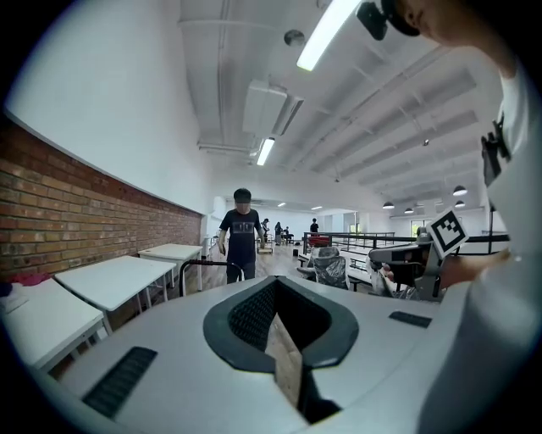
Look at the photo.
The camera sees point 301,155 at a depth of 3.6 m.
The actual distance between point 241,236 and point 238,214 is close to 0.3 m.
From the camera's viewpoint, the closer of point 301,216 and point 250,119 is point 250,119.
